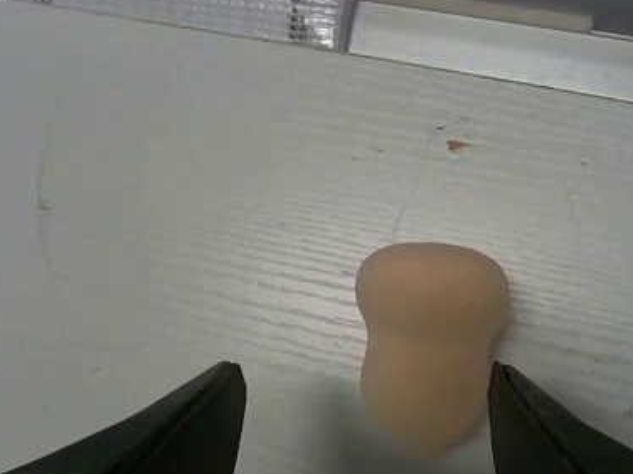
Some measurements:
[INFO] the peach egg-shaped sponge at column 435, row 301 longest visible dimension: 5.8 cm.
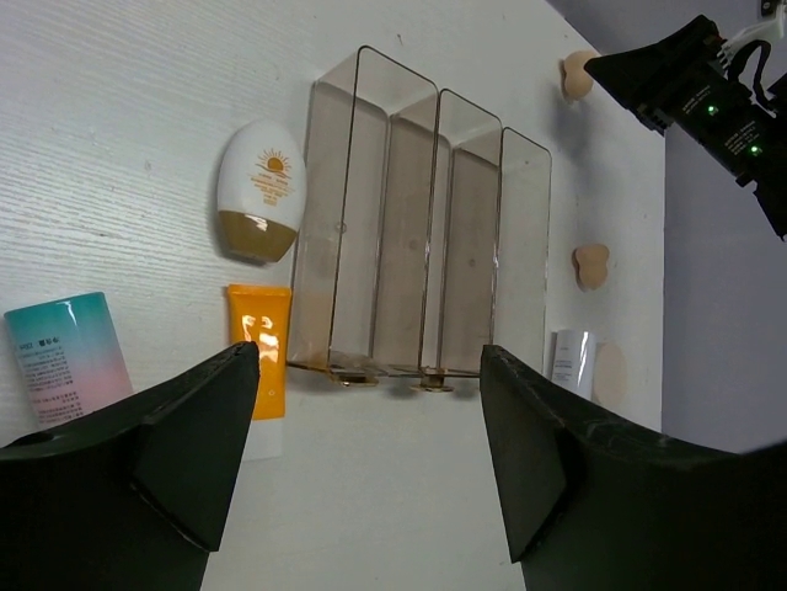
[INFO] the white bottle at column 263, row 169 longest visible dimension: 9.7 cm.
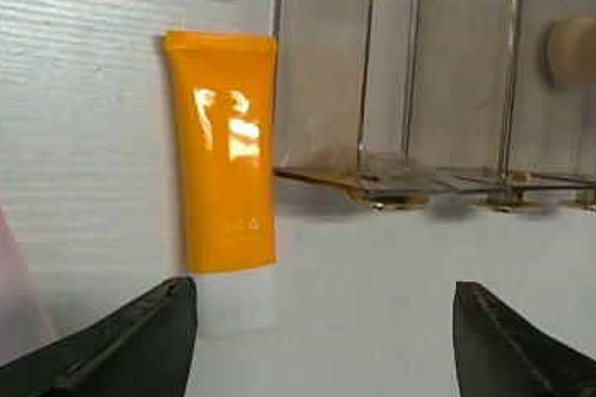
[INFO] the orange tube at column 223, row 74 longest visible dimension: 11.3 cm.
